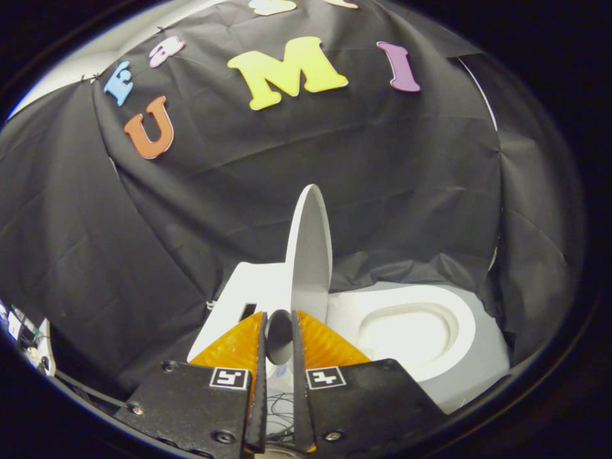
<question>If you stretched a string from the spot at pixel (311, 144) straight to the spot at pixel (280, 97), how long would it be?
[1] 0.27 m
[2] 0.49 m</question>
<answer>[1]</answer>
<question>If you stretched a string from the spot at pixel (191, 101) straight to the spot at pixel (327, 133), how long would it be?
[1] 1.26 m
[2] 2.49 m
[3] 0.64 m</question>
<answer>[3]</answer>
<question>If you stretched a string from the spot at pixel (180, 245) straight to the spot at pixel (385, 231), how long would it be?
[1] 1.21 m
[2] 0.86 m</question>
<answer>[1]</answer>
